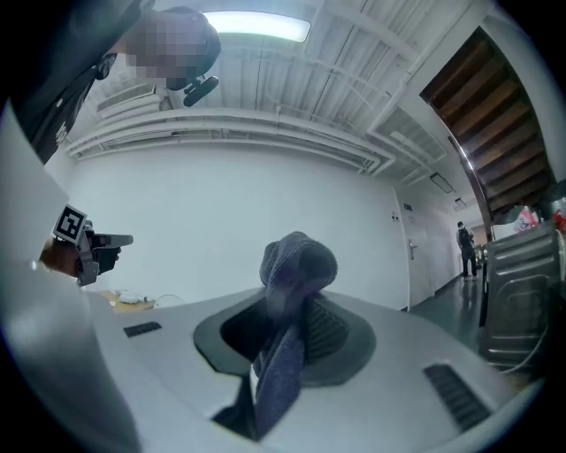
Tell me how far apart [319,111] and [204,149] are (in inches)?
59.24

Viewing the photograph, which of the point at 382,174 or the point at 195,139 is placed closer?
the point at 195,139

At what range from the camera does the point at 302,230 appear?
1367 millimetres

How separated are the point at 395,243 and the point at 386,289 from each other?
691 millimetres

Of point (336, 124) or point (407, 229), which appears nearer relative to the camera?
point (336, 124)

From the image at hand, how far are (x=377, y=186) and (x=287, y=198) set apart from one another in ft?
5.111

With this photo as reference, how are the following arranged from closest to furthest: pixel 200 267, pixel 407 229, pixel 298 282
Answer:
1. pixel 298 282
2. pixel 200 267
3. pixel 407 229

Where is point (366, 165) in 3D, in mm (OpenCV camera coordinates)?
(1215, -890, 1760)

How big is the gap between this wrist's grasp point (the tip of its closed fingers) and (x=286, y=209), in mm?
1308

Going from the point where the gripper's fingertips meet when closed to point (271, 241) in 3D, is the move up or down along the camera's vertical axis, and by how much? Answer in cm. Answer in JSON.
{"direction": "down", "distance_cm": 11.6}

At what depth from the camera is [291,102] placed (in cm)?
124.4

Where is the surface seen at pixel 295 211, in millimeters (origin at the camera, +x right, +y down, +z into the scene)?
(97, -123, 1413)

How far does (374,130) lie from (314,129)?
735 mm

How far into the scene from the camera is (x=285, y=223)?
1.348 meters

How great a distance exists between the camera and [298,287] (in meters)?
0.089

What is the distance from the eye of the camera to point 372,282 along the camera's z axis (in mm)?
1384

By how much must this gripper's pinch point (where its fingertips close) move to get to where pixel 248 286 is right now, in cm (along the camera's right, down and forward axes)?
(-33.5, 50.3, 98.5)

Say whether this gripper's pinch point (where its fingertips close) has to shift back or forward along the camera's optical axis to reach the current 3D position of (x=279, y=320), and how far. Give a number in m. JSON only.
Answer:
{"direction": "back", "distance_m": 0.020}

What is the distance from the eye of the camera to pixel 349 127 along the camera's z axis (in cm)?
148.2

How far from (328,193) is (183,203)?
164.4 centimetres

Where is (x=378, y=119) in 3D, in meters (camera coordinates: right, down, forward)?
(0.995, -1.139, 1.058)

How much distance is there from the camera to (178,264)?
100.0 cm

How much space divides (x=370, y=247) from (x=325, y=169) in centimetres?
118.6

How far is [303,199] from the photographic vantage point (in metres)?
1.480

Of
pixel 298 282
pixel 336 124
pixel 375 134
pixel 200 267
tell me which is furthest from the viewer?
pixel 336 124

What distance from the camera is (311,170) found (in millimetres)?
1640

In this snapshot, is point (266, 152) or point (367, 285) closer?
point (367, 285)
